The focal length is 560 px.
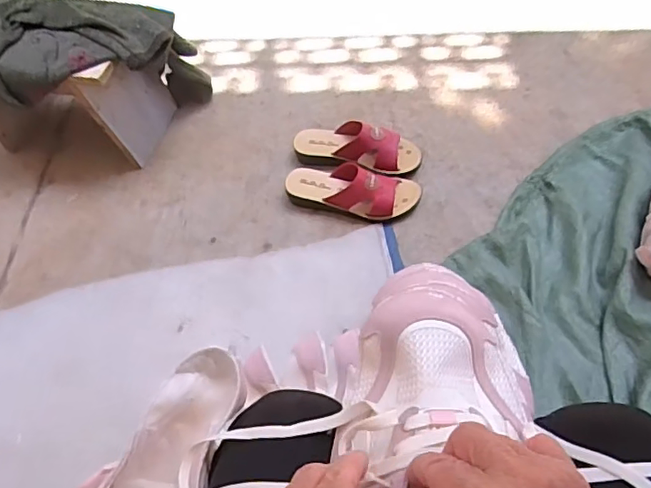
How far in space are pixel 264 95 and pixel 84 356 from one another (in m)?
0.616

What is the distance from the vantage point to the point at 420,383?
33.8 cm

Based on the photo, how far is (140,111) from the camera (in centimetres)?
105.2

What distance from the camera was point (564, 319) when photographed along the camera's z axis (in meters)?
0.830

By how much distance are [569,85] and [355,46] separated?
454 mm

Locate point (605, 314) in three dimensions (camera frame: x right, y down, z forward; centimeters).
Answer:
(41.4, 10.4, 81.9)

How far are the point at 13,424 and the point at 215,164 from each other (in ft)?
1.767

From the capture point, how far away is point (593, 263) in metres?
0.877

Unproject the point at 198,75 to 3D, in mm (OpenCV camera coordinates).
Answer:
(-257, -341, 1136)

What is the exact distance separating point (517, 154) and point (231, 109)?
1.863ft

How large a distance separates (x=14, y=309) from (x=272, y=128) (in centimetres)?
55.6

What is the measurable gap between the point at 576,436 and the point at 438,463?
0.183 metres

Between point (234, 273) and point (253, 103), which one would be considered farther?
point (253, 103)

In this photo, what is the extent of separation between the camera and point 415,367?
0.344 m

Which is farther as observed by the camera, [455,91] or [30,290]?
[455,91]

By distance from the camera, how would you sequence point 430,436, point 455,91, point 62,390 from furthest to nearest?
point 455,91
point 62,390
point 430,436

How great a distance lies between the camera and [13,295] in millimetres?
944

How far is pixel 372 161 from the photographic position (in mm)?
999

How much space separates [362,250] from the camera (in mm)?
911

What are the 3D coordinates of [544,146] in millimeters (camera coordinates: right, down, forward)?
(409, -182, 1032)

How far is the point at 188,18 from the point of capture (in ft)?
4.678

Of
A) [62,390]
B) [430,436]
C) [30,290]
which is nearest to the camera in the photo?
[430,436]

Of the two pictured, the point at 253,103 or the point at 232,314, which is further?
the point at 253,103
